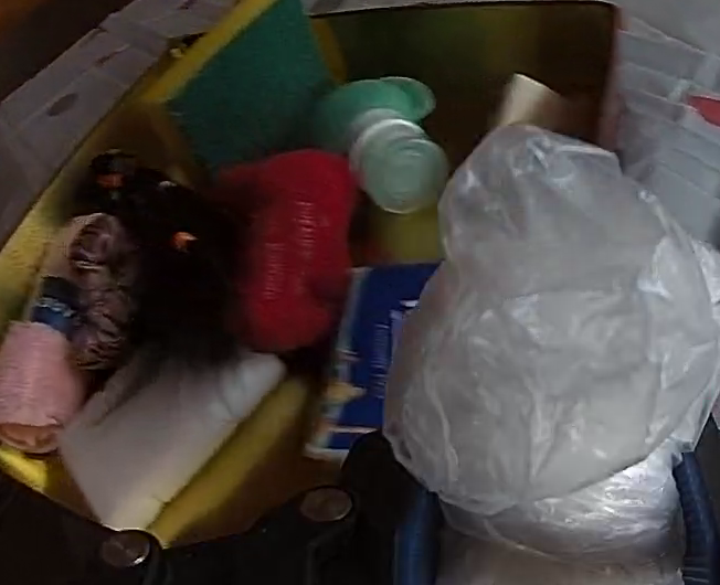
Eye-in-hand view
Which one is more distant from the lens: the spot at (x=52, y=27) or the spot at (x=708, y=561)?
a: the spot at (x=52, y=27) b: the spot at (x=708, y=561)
a
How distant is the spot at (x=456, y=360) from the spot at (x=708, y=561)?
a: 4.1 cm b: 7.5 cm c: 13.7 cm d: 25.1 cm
a
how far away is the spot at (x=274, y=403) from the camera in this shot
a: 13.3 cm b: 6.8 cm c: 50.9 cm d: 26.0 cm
d
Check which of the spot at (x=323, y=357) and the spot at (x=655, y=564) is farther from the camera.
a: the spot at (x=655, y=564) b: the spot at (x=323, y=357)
b
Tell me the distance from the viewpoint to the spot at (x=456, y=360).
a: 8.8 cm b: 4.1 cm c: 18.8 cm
a
